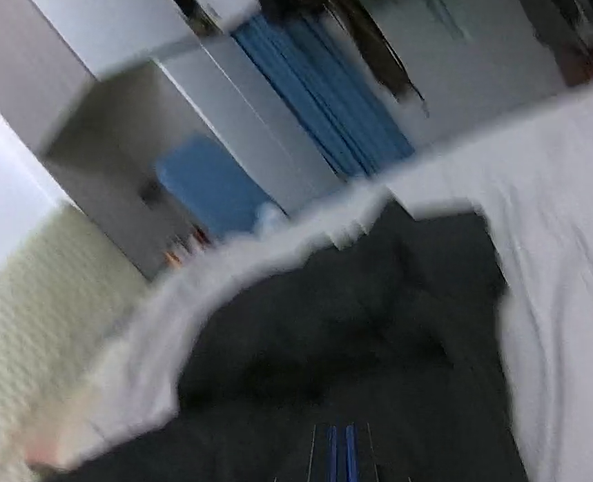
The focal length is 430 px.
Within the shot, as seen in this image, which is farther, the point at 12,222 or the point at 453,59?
the point at 453,59

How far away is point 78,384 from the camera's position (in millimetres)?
1036

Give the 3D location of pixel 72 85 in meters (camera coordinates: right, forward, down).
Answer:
(-0.771, 1.260, -0.570)

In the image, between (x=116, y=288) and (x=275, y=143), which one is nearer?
(x=116, y=288)

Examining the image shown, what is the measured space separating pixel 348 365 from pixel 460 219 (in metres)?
0.23

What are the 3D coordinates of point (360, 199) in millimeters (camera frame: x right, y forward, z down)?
(150, 1010, -102)

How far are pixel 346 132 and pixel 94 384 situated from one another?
72.05 inches

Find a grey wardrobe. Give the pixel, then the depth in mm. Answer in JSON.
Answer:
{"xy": [81, 43], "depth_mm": 1231}

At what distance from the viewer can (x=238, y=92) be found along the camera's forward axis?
1.95 m

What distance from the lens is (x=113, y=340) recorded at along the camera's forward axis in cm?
116.7

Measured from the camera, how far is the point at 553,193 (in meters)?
0.54

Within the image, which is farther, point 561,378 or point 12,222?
point 12,222

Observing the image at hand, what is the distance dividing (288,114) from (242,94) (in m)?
0.36

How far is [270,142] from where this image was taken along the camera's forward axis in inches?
78.60

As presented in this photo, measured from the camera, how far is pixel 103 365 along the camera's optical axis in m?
1.06

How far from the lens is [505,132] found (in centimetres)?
79.9

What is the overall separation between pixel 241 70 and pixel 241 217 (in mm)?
957

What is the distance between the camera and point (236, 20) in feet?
6.79
